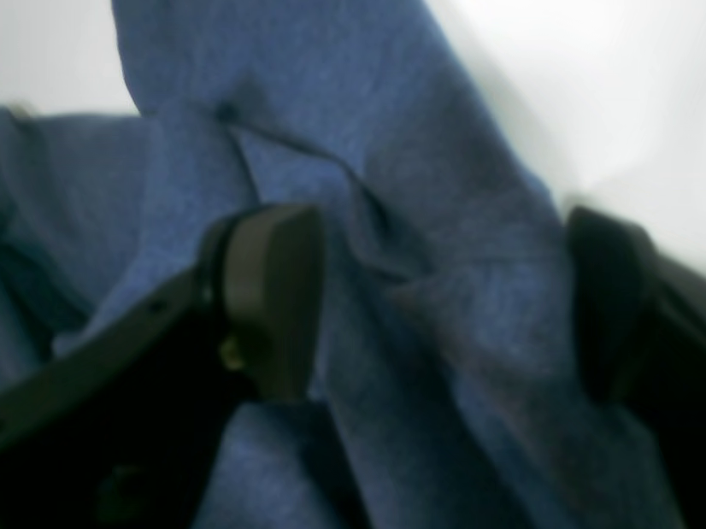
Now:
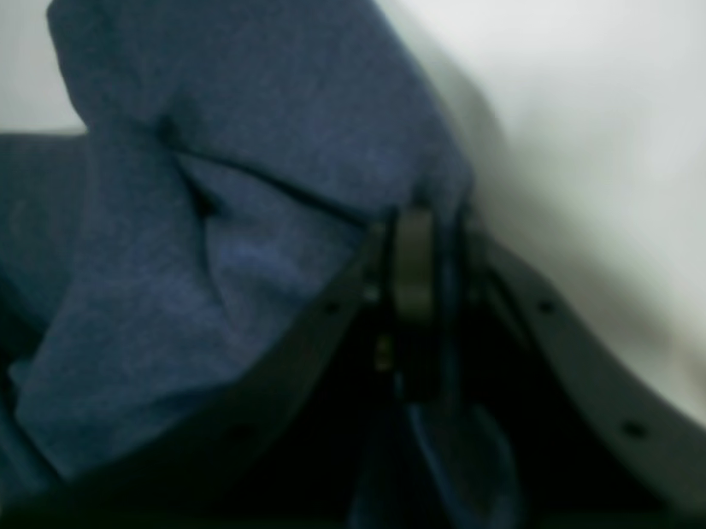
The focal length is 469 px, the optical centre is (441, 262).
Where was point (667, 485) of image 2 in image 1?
on the gripper
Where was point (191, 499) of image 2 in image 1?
on the gripper
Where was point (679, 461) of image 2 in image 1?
on the gripper
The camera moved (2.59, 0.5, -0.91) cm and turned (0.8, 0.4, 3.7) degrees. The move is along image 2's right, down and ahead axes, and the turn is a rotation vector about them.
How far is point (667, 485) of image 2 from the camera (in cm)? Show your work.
In image 1: it moves with the camera, so can't triangulate
Depth ≈ 5.0 cm
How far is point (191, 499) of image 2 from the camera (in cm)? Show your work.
In image 1: it moves with the camera, so can't triangulate
Depth ≈ 4.7 cm
